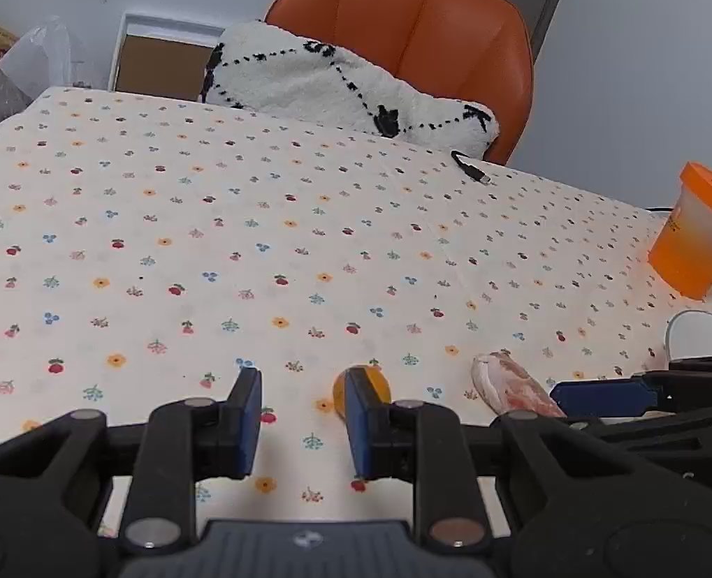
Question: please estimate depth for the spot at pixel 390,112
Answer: 31.1 inches

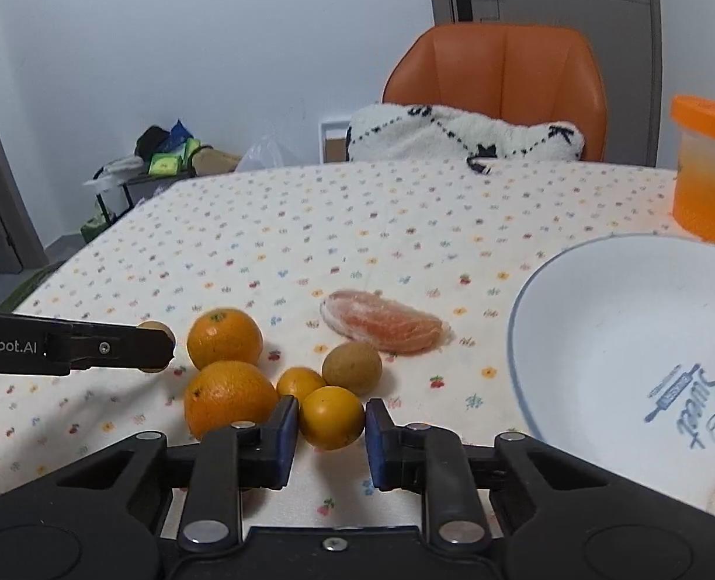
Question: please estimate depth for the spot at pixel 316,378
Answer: 7.5 inches

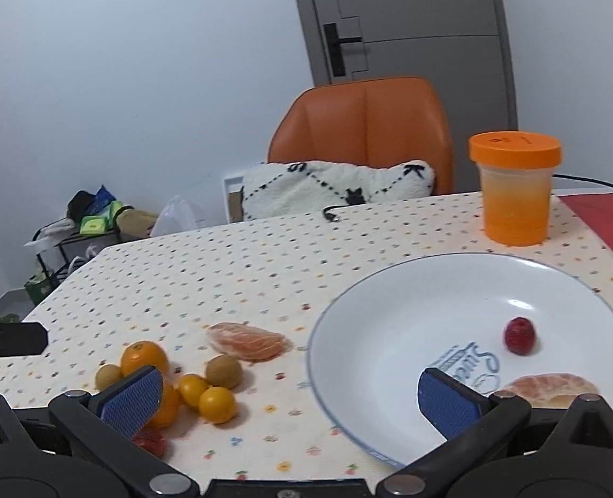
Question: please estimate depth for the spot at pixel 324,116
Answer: 39.1 inches

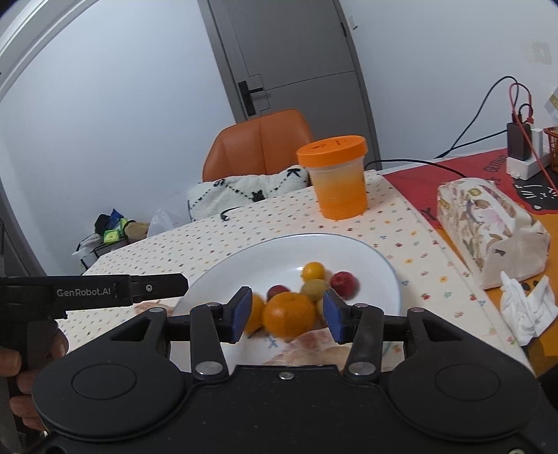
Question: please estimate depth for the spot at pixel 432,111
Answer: 35.4 inches

